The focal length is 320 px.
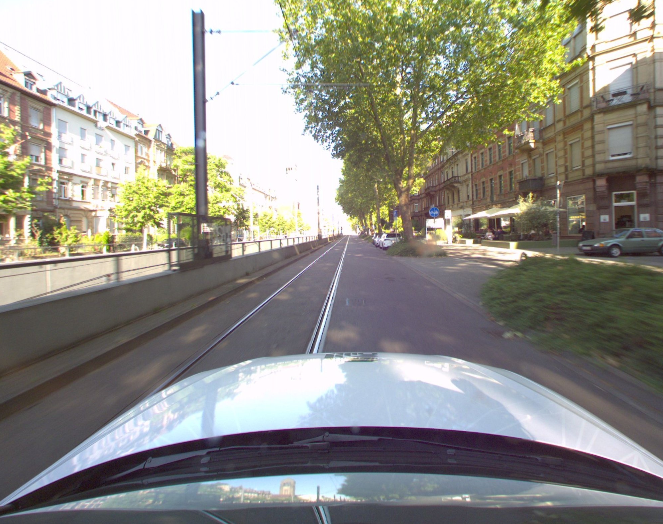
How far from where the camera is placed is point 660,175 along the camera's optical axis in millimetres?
17590

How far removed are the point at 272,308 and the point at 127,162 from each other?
159 feet

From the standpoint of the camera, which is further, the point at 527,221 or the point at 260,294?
the point at 527,221

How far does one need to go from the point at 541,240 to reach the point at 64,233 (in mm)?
41611

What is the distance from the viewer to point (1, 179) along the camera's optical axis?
19.5 meters

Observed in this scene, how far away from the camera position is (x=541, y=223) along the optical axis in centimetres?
1964

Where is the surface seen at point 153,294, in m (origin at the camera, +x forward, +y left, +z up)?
(6.01, 3.14, -0.55)

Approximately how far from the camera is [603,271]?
16.2 feet

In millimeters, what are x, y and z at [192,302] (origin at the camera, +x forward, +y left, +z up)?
(6791, 2777, -787)

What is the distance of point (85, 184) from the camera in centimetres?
3815

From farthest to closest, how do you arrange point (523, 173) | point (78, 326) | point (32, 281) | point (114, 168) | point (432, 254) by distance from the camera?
point (114, 168) → point (523, 173) → point (432, 254) → point (32, 281) → point (78, 326)

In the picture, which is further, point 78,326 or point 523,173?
point 523,173

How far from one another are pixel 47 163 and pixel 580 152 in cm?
4739

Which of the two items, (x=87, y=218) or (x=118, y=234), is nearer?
(x=118, y=234)

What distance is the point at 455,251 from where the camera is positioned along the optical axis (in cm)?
1959

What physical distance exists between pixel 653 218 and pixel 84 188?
51.8m

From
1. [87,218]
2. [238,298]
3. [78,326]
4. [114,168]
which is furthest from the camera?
[114,168]

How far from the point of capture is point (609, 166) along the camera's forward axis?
1844 centimetres

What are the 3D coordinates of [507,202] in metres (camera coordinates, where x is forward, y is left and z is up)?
(32.05, -18.16, 6.03)

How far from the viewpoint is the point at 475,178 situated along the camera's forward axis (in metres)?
39.6

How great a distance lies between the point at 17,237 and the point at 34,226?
8.77 feet

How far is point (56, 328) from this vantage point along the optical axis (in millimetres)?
4169

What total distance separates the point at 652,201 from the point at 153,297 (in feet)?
84.1
